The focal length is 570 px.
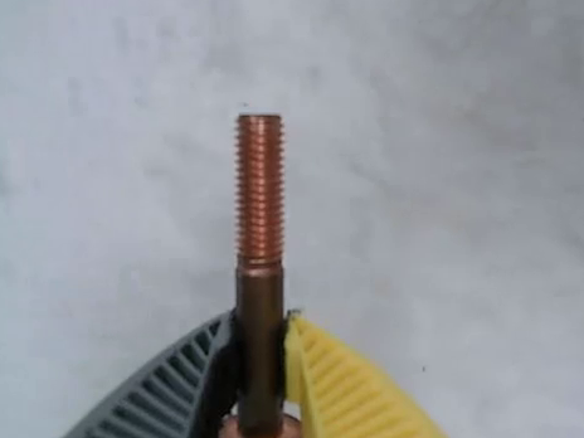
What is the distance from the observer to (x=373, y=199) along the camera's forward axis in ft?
0.531

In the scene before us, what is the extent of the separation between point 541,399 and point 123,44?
0.164 metres

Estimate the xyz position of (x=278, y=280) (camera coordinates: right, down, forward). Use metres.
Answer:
(-0.003, 0.013, 0.117)

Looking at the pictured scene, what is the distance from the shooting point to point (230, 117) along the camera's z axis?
0.175 meters

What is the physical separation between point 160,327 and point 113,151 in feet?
0.201

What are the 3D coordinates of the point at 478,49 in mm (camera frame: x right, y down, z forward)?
(48, -44, 149)

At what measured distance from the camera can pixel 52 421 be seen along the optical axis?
211 millimetres

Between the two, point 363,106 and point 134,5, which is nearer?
point 363,106

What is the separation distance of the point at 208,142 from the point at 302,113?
1.27 inches

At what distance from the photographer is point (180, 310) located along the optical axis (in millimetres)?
187

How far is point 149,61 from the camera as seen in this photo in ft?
0.603

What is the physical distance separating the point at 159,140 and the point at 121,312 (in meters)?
0.061

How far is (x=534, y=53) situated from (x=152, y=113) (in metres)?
0.113

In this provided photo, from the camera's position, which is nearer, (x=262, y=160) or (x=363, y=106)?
(x=262, y=160)

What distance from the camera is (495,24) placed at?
0.148 meters

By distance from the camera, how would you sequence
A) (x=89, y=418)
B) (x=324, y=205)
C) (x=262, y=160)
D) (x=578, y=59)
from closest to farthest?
(x=89, y=418) < (x=262, y=160) < (x=578, y=59) < (x=324, y=205)

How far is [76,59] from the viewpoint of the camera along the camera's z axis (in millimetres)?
193

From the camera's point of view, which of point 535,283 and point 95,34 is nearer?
point 535,283

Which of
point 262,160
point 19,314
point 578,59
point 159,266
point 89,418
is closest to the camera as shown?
point 89,418

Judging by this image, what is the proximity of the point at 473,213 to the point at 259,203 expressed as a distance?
2.67 inches

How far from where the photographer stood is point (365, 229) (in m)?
0.163

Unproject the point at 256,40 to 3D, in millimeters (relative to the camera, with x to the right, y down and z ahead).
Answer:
(-11, -53, 171)

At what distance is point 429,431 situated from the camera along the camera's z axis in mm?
91
